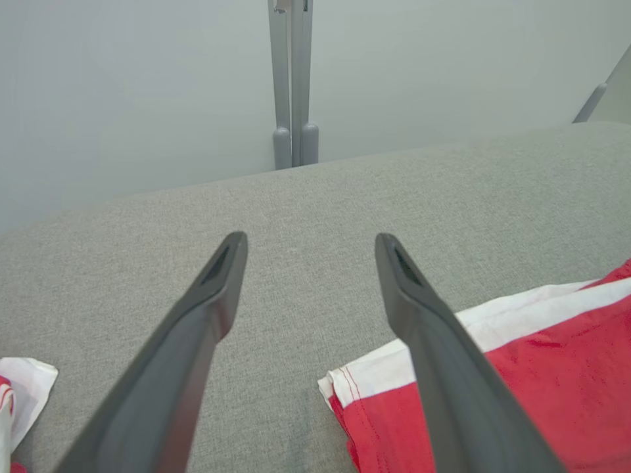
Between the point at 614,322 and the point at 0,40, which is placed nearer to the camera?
the point at 614,322

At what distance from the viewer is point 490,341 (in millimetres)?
266

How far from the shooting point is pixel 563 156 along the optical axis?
0.480 metres

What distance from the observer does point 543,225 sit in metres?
0.374

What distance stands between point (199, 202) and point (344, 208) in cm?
17.5

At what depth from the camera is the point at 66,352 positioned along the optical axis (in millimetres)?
263

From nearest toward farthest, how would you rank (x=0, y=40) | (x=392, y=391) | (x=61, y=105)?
(x=392, y=391) < (x=0, y=40) < (x=61, y=105)

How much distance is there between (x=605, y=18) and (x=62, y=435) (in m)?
1.282

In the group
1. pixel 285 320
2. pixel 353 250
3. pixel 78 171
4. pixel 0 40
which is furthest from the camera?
pixel 78 171

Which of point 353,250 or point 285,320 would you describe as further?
point 353,250

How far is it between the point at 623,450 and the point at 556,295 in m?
0.125

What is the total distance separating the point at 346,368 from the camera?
0.802 ft

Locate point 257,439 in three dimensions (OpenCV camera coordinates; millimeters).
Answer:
(-41, 147, 232)

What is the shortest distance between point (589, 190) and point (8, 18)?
2.764ft

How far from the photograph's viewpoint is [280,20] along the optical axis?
548 millimetres

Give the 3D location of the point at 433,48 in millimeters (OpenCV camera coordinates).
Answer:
(255, -408, 684)

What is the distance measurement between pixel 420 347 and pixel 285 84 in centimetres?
66.3

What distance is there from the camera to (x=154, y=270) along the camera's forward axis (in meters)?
0.316

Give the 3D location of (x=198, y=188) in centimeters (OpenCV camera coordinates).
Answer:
(-15.1, -6.3, 40.7)

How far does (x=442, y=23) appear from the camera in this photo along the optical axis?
2.126ft

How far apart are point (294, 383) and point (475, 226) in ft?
0.852

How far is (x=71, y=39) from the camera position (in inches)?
18.04

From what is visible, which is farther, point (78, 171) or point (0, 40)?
point (78, 171)
